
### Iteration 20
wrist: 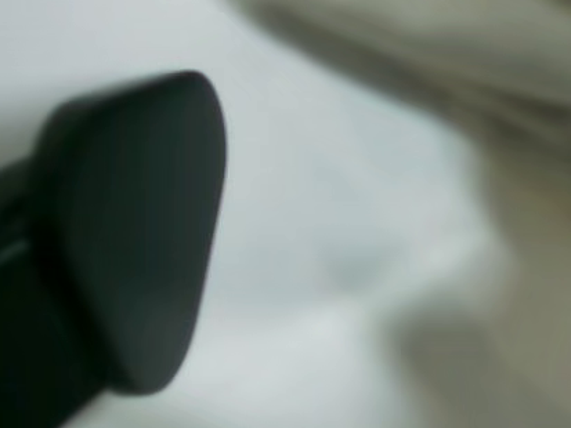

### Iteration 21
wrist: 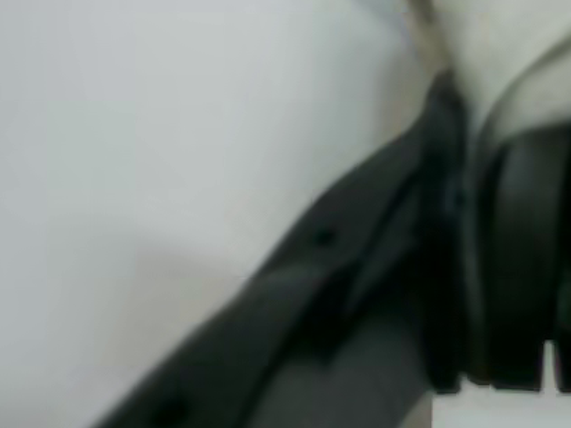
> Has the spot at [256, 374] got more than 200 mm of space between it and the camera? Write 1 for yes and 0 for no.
0
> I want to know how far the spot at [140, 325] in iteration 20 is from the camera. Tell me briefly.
I'd say 91 mm.
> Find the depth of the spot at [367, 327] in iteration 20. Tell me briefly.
The spot at [367, 327] in iteration 20 sits about 131 mm away.
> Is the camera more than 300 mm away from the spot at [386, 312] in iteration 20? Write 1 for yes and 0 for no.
0
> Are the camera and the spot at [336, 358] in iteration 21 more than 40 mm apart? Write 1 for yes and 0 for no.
1
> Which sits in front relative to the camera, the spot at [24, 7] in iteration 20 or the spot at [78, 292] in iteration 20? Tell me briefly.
The spot at [78, 292] in iteration 20, I think.
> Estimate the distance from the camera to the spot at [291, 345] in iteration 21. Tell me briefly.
Maybe 73 mm.
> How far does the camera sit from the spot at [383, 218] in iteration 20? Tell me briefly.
I'd say 135 mm.
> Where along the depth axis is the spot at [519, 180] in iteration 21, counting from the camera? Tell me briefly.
92 mm.
